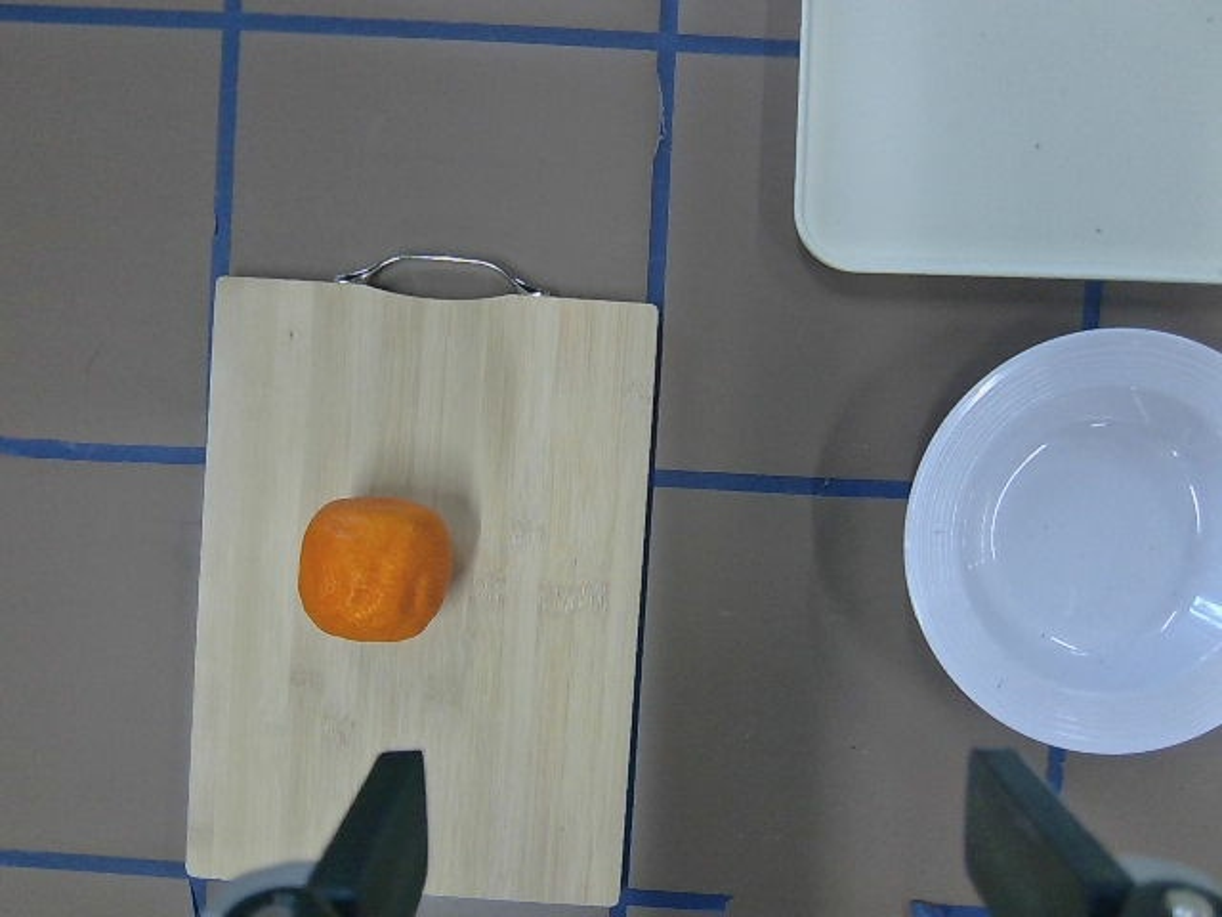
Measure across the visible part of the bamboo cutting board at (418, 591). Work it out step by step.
True size ~ 24.4 cm
Edges: (200, 578), (639, 605)
Apparent size = sqrt((639 - 200)**2 + (605 - 578)**2) = 440 px
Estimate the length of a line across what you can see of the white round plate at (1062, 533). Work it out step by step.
True size ~ 21.3 cm
Edges: (1063, 339), (1063, 746)
Apparent size = 746 - 339 = 407 px
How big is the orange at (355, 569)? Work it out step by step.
True size ~ 7.3 cm
Edges: (298, 569), (451, 569)
Apparent size = 451 - 298 = 153 px
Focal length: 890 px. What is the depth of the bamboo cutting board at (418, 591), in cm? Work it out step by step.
Depth = focal length * true size / apparent size = 890 * 24.4 / 440 = 49.4 cm
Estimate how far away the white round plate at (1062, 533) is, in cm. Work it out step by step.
Depth = focal length * true size / apparent size = 890 * 21.3 / 407 = 46.6 cm
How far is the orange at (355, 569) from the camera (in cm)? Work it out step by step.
Depth = focal length * true size / apparent size = 890 * 7.3 / 153 = 42.5 cm
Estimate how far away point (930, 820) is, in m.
0.499
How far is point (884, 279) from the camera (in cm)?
48.9
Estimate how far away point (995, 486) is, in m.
0.475
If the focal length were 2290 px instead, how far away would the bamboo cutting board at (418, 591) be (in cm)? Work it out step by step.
Depth = focal length * true size / apparent size = 2290 * 24.4 / 440 = 127.0 cm
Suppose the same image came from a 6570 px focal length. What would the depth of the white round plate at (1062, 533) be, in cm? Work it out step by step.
Depth = focal length * true size / apparent size = 6570 * 21.3 / 407 = 343.8 cm
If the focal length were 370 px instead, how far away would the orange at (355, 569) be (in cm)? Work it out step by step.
Depth = focal length * true size / apparent size = 370 * 7.3 / 153 = 17.7 cm
